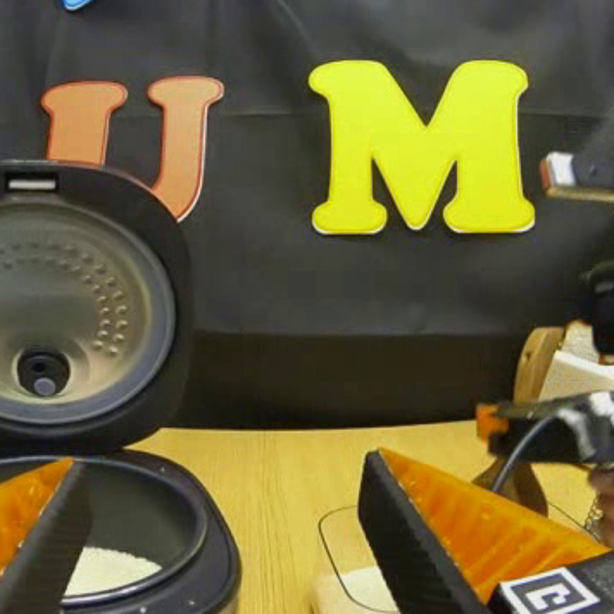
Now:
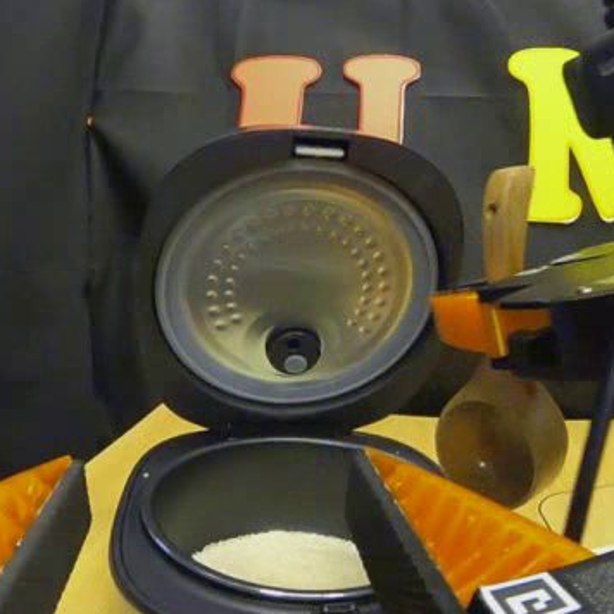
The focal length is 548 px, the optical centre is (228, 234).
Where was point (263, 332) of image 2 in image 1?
[12, 357]
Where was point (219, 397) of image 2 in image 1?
out of view
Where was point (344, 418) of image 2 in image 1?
[108, 436]
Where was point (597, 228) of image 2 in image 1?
[406, 237]
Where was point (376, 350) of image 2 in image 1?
[127, 371]
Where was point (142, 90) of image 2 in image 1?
out of view
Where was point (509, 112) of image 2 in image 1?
[310, 127]
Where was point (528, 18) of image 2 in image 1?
[333, 32]
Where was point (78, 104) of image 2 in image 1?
out of view
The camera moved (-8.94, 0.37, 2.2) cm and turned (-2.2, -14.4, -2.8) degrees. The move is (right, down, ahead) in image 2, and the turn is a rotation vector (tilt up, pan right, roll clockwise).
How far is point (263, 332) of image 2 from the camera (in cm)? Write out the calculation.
Match in image 1: (12, 357)
Lens distortion: too large to triangulate
Estimated depth: about 38.0 cm
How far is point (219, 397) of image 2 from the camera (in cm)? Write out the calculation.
Match in image 1: out of view, so can't triangulate
Estimated depth: about 36.8 cm
